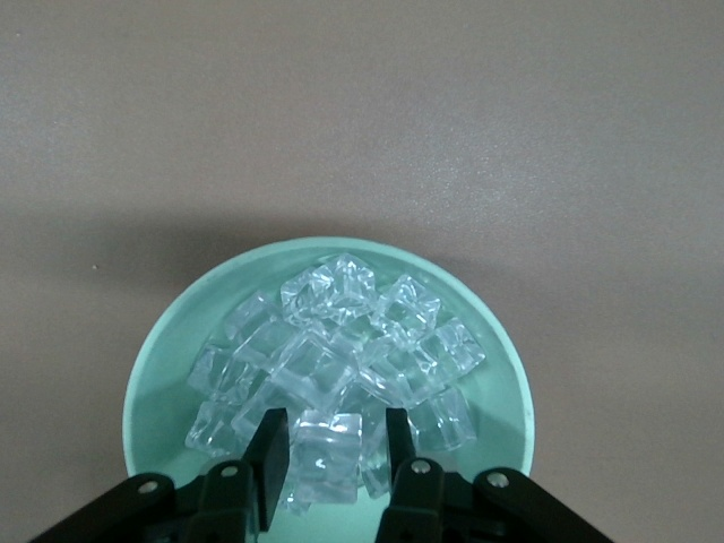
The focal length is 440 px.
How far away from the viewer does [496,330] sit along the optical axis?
13.8cm

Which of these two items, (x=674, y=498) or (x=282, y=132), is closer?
(x=282, y=132)

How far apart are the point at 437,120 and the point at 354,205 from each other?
0.159 feet

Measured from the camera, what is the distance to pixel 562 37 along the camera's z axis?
17.5 cm

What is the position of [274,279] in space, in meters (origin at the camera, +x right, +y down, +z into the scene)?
(-0.032, 0.002, 0.154)

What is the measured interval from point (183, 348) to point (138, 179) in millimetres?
77

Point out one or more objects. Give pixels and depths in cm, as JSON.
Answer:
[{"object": "mint-green bowl", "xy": [158, 386], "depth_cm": 15.5}]

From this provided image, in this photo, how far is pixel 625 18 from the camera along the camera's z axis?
174 millimetres

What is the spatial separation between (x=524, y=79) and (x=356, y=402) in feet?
0.472

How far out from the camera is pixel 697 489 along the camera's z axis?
7.89 inches

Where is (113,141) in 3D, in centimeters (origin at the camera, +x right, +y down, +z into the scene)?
(-10.4, -5.4, 18.0)

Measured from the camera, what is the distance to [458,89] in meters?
0.178

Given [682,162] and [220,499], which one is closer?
[220,499]

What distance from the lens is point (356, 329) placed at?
0.156m

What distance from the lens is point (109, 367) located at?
19.2 cm

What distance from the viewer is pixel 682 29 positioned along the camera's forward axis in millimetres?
175

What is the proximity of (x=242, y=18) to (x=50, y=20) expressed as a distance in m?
0.077

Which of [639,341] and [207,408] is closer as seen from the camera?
[207,408]
